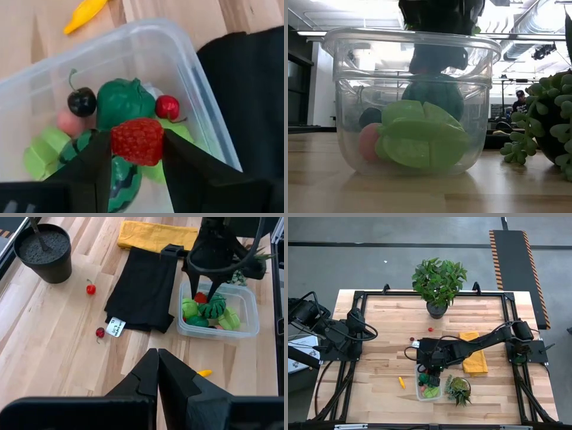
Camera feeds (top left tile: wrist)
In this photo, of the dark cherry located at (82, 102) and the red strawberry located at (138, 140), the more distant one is the dark cherry.
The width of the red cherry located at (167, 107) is 1.7 cm.
